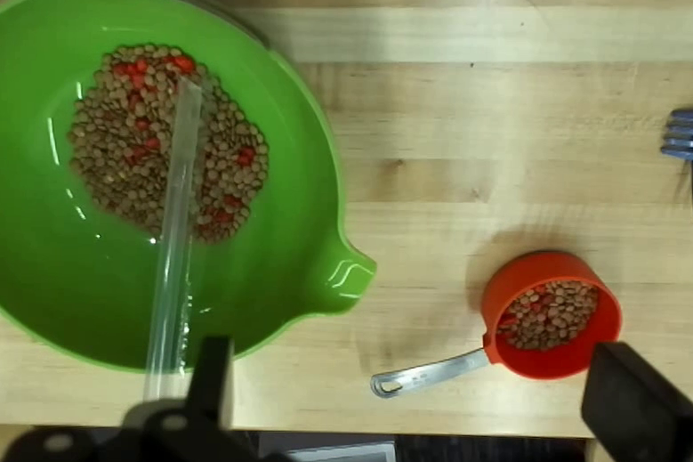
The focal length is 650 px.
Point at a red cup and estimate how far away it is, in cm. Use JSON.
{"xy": [559, 363], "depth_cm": 40.6}
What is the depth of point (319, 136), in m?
0.28
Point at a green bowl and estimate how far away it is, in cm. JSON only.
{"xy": [7, 215], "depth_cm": 33.8}
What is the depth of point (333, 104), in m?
0.35
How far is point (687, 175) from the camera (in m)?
0.36
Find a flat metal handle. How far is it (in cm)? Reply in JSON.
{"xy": [434, 373], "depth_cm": 40.5}
